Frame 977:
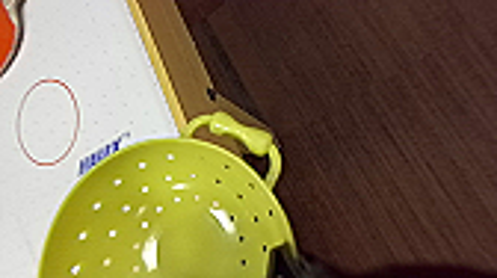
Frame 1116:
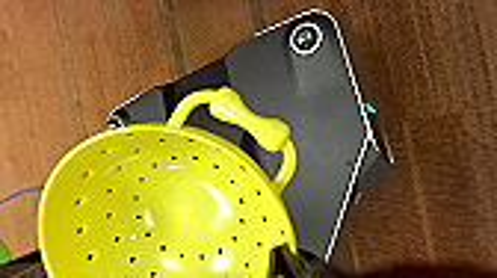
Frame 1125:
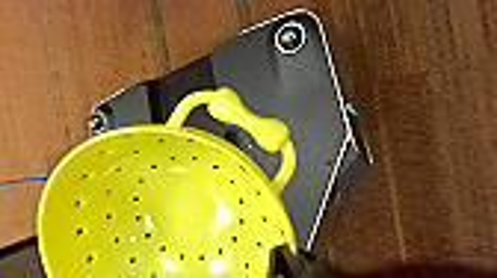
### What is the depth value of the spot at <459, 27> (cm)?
60 centimetres

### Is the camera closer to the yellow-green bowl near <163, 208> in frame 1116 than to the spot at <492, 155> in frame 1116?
yep

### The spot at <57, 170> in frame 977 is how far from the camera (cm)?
37 centimetres

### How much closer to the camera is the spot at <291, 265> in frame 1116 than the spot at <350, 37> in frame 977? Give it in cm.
85 centimetres

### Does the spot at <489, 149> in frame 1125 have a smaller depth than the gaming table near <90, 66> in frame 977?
nope

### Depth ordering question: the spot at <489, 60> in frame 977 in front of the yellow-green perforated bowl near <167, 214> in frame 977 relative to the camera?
nope

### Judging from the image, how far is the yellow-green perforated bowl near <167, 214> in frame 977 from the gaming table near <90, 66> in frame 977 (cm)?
26 centimetres

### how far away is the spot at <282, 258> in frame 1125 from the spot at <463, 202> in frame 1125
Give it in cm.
70 centimetres

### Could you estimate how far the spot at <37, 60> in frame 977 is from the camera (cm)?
39 centimetres

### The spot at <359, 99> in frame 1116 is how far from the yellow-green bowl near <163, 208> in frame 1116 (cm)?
37 centimetres

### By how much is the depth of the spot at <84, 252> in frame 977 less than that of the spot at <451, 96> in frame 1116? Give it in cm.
43 centimetres

